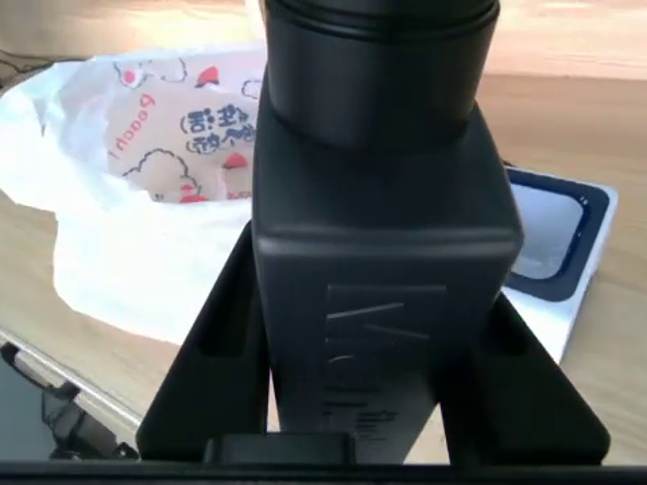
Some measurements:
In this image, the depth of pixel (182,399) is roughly 7 cm.
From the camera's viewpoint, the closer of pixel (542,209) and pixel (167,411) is pixel (167,411).
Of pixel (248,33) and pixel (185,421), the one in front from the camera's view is pixel (185,421).
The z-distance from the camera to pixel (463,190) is 6 cm.
